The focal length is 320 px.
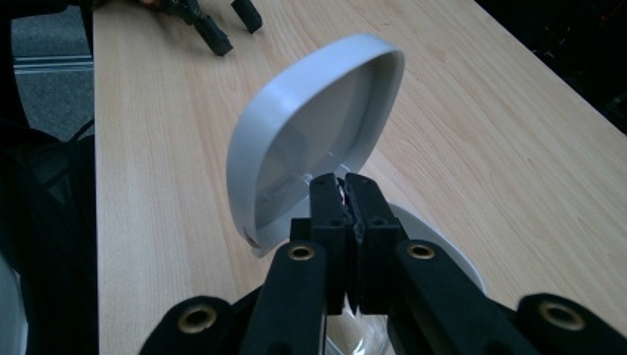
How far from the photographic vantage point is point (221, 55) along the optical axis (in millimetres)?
361

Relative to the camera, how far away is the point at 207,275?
0.224m

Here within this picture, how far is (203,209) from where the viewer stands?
0.827 ft

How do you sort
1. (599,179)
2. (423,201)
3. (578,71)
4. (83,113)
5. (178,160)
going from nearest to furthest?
(178,160) < (423,201) < (599,179) < (83,113) < (578,71)

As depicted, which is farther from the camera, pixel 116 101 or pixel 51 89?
pixel 51 89

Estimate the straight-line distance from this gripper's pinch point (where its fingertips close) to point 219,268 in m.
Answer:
0.150

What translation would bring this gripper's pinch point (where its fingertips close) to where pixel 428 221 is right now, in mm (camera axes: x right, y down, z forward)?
(93, 32, 171)

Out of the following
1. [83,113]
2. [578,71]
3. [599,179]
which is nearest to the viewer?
[599,179]

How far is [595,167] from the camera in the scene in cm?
36.7

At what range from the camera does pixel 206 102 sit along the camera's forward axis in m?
0.320

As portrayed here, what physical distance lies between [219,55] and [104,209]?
0.684 feet

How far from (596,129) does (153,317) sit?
53.4 cm

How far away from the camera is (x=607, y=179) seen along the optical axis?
14.11 inches

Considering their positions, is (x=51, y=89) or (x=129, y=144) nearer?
(x=129, y=144)

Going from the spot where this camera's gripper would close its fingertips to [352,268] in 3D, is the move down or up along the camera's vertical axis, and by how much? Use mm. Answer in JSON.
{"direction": "down", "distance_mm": 17}

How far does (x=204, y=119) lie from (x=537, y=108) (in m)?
0.412

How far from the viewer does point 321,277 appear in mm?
63

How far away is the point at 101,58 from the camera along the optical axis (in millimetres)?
328

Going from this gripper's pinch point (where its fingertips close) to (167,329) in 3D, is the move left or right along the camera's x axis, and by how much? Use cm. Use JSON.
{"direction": "left", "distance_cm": 3.3}

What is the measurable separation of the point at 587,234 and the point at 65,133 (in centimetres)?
128.4

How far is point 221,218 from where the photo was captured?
25.0 centimetres

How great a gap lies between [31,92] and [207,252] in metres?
1.271

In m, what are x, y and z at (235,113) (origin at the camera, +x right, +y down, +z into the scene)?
(-0.076, -0.063, 0.318)

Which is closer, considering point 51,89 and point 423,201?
point 423,201

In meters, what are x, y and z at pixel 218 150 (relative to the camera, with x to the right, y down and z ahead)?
(-0.085, -0.024, 0.288)

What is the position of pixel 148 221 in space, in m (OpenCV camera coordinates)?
(-0.123, 0.033, 0.239)

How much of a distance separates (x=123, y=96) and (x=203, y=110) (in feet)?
0.245
